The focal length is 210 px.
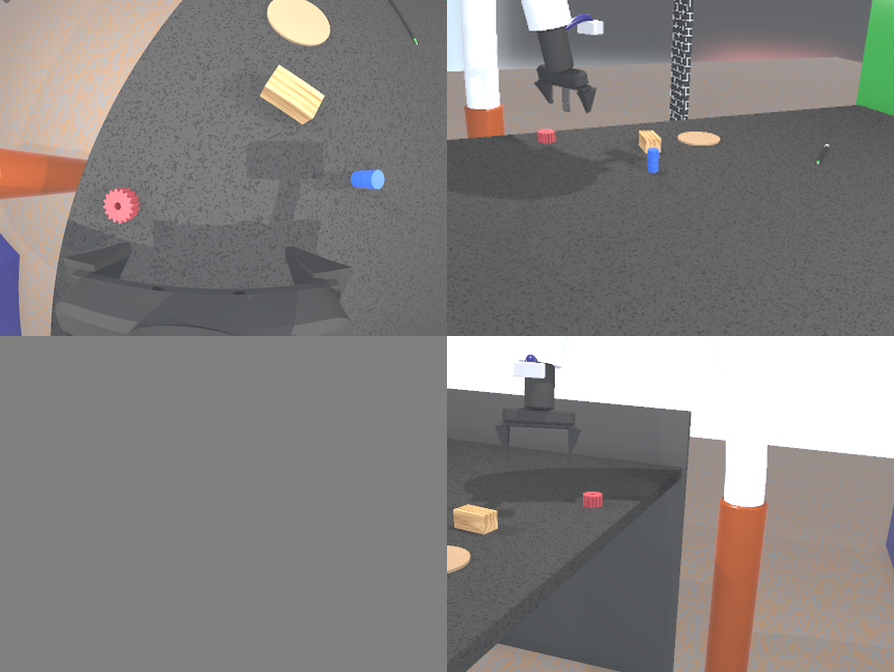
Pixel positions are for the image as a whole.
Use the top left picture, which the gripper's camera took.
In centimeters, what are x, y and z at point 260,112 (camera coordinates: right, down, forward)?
(4.0, -6.0, 22.5)

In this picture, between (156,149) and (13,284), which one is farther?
(13,284)

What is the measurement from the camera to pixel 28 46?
0.851 metres

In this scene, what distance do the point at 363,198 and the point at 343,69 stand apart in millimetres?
169

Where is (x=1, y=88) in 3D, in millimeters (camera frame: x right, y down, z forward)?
(-1549, -559, 837)

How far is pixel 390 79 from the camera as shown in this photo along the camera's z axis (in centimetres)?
23.2

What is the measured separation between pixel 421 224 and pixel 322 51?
30.1 cm

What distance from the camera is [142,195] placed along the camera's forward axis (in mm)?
219

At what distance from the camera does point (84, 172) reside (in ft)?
0.716

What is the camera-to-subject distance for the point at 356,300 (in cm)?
21.9

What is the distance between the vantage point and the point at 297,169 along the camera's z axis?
0.223 m

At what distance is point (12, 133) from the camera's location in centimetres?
83.0

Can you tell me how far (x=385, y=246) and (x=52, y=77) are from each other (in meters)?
1.457

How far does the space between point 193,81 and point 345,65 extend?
199mm

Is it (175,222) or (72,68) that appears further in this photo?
(72,68)

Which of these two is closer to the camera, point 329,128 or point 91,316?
point 91,316

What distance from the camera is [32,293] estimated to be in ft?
2.611
